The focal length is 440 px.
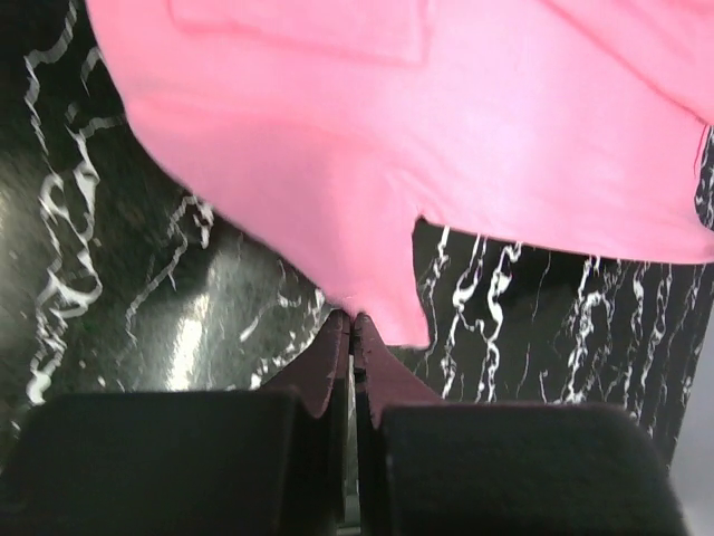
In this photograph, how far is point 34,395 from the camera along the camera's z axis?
0.242 metres

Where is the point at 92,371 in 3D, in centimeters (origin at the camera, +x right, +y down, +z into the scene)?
(-15.7, 5.8, 25.4)

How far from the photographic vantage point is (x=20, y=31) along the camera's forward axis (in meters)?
0.220

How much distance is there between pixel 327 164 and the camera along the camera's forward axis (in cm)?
29.5

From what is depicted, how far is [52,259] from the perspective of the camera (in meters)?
0.238

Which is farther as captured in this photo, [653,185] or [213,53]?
[653,185]

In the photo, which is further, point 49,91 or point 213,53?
point 213,53

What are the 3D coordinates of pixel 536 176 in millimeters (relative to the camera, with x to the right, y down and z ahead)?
(161, -86, 393)

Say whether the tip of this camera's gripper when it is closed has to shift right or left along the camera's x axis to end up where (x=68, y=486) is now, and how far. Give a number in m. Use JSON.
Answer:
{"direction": "left", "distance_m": 0.019}

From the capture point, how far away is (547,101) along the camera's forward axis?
0.389 metres

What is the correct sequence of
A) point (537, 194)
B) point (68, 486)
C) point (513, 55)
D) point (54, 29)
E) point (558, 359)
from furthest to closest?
point (558, 359) > point (537, 194) > point (513, 55) > point (54, 29) > point (68, 486)

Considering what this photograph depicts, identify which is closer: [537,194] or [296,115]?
[296,115]

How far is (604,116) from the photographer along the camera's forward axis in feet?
1.410

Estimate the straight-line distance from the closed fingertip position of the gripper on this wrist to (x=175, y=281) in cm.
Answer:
16.4

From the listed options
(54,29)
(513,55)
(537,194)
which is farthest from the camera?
(537,194)

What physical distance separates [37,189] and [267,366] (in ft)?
0.562

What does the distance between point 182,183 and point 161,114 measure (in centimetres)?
4.0

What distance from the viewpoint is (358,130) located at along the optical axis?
0.306m

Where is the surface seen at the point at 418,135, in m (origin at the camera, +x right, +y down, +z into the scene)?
(0.046, -0.104, 0.330)

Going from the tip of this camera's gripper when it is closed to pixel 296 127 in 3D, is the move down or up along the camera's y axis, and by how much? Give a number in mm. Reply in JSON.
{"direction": "up", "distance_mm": 113}

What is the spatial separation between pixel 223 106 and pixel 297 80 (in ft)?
0.172

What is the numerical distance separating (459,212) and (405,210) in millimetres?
53

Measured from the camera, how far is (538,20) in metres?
0.371

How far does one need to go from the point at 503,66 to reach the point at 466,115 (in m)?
0.057

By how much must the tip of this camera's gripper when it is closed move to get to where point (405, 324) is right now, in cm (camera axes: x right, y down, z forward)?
(4.0, 2.3, 20.2)

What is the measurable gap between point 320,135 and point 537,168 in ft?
0.699

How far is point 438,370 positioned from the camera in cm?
37.6
